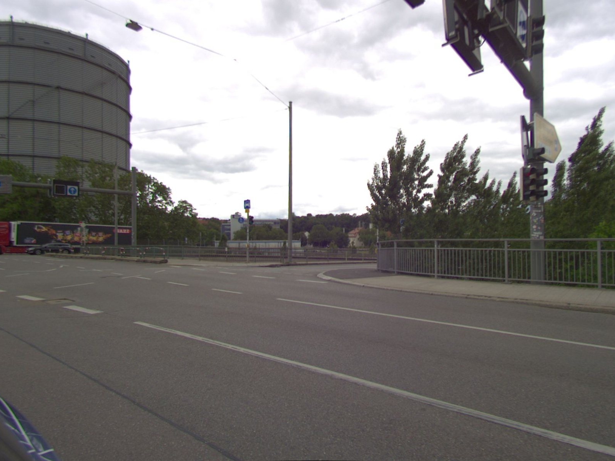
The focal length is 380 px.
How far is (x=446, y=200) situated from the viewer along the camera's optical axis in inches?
805

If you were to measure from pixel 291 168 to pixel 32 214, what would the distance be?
1794 inches

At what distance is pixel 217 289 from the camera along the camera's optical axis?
38.9 feet

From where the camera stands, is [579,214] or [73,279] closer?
[73,279]

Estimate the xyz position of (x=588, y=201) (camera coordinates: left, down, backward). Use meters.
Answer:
(-14.40, -1.42, -19.27)

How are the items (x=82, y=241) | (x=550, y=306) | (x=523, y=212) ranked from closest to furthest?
1. (x=550, y=306)
2. (x=523, y=212)
3. (x=82, y=241)

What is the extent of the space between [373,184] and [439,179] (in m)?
5.80

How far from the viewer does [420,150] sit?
660 inches

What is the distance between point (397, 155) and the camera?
16.8 metres

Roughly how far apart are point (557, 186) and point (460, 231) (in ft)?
19.0

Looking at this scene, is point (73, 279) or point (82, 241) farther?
point (82, 241)

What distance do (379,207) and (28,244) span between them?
47.9 metres

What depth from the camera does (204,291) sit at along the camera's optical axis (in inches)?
459

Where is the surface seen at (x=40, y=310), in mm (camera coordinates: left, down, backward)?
(5835, 1693, -8564)

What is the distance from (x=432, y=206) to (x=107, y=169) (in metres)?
57.5

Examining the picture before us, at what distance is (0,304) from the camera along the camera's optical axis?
9479 mm

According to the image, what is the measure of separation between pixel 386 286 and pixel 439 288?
5.02 ft

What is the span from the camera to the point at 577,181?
62.9ft

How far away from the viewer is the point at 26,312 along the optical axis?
8.33 metres

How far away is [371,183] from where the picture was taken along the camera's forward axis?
17.5 meters

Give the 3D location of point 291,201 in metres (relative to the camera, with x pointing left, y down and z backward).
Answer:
(1.15, -2.14, -28.62)

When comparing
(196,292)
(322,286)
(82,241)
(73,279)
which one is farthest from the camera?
(82,241)

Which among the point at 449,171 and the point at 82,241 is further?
the point at 82,241
